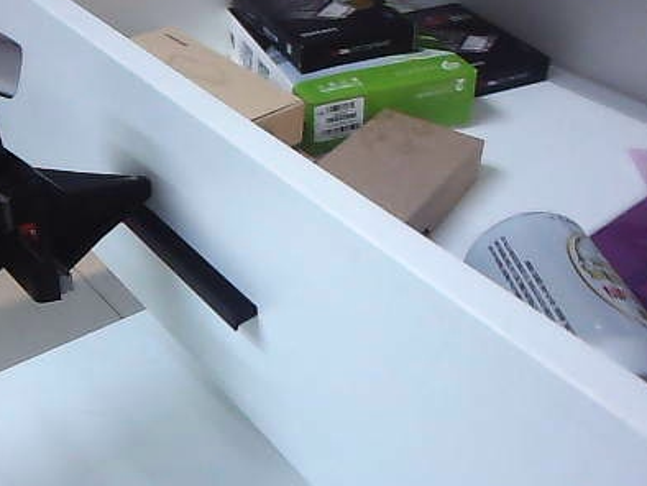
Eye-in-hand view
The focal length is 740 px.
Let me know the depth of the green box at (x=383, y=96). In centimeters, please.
About 56.5 centimeters from the camera.
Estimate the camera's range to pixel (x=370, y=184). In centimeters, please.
Close to 50.6 centimeters.
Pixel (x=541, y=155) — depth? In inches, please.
Maybe 23.1 inches.
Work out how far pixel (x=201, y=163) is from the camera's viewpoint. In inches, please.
About 14.2 inches from the camera.
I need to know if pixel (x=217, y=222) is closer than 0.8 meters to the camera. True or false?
True
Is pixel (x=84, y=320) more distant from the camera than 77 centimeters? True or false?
True
